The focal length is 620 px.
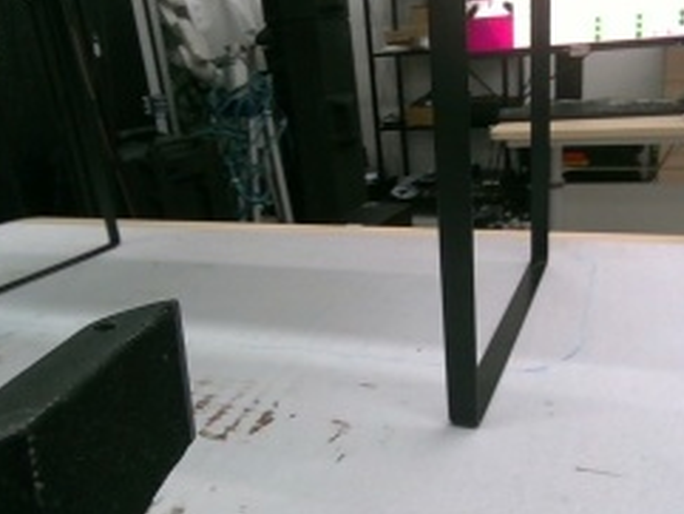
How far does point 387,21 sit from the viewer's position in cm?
334.0

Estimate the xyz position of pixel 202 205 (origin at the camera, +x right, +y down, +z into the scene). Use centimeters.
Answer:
(-47.1, -17.5, 223.9)

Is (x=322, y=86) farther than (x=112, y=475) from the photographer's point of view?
Yes

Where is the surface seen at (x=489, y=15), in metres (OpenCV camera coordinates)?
(0.387, -0.629, 1.594)

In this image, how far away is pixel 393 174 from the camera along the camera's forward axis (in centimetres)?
358.4

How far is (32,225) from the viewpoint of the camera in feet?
2.178

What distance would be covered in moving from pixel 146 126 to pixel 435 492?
250.5 centimetres

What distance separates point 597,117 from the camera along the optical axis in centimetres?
136.0

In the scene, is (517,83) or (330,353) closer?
(330,353)

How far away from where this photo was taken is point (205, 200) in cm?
224.7

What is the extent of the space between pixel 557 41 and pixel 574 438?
1531 millimetres

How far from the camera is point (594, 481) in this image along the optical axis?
0.631 ft

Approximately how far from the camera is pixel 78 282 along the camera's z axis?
0.464 meters

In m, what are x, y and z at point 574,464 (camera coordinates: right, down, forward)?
(0.081, 0.072, 0.202)

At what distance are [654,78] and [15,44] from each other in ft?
8.528

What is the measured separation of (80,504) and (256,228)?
0.493 m

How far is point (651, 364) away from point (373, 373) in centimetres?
12.5

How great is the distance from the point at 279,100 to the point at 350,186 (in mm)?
444

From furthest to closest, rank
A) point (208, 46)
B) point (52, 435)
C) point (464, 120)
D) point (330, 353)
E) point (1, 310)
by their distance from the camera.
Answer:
point (208, 46)
point (1, 310)
point (330, 353)
point (464, 120)
point (52, 435)

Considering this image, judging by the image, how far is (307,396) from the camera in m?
0.271

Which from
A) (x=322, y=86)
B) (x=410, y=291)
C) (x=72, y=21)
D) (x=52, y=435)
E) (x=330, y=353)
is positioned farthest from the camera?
(x=322, y=86)

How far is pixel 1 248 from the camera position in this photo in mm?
584

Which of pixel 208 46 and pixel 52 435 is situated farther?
pixel 208 46
